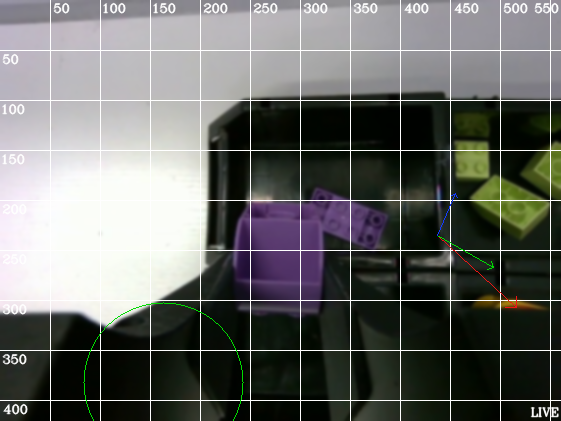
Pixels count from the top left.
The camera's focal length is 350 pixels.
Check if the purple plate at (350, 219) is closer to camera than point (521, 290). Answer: no
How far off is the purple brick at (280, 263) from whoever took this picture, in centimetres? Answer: 12.7 cm
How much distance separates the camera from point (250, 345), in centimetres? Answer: 29.6 cm
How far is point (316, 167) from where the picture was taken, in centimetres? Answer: 31.2 cm
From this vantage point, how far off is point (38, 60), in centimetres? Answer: 34.2 cm
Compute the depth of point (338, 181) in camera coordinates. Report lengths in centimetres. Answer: 30.9 cm
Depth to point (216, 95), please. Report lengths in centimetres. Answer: 32.8 cm
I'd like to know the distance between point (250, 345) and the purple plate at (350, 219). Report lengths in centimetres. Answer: 13.7 cm
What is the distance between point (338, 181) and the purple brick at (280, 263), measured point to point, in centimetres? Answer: 19.5 cm
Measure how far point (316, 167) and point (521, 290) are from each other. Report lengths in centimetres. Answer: 17.7 cm
